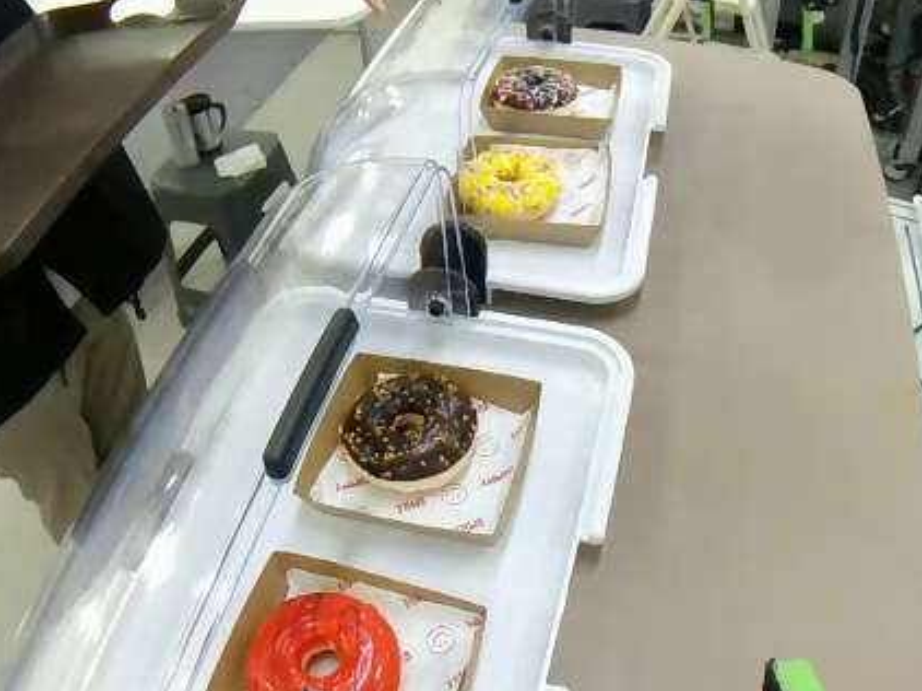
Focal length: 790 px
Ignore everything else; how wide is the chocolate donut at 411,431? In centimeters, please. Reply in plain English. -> The width across the chocolate donut at 411,431 works out to 9.2 cm.
